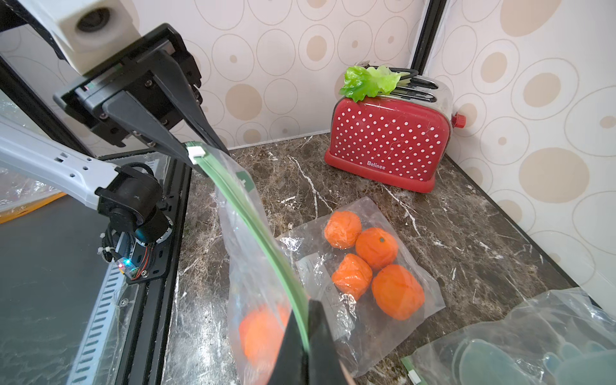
In terms of distance to the camera, which is greater: the spot at pixel [295, 106] or the spot at pixel [99, 163]?
=> the spot at pixel [295, 106]
How far is the spot at pixel [105, 21] to the spot at pixel [404, 75]?
=> 483 mm
Can you see whether the spot at pixel [404, 75] or the spot at pixel [491, 352] is farther from the camera?
=> the spot at pixel [404, 75]
Report the depth value at the spot at pixel [105, 21].
=> 130 mm
I need to know if the spot at pixel [138, 350] is closer than 600 mm to the camera. (yes/no)
=> yes
Based on this photo, what's the distance between the spot at pixel [99, 163] and the spot at pixel [491, 352]?
=> 683 mm
